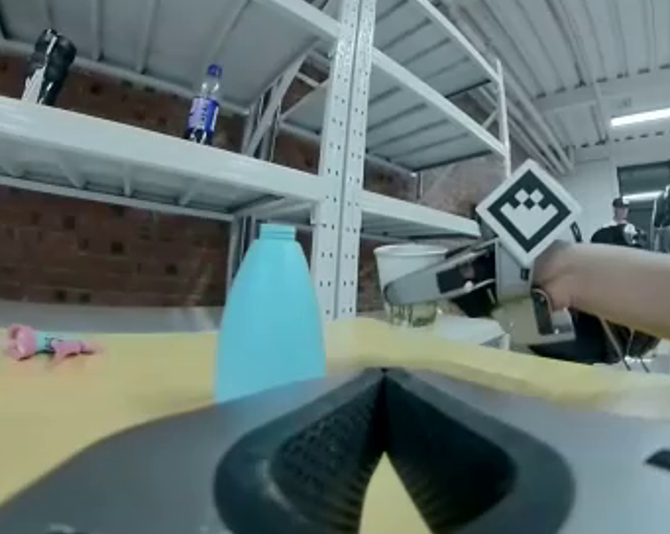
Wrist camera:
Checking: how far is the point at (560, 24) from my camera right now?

~150.8 cm

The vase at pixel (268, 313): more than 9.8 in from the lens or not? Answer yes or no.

no

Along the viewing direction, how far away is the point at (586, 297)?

~20.5 cm

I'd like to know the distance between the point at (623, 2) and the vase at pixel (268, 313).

~307.7 cm

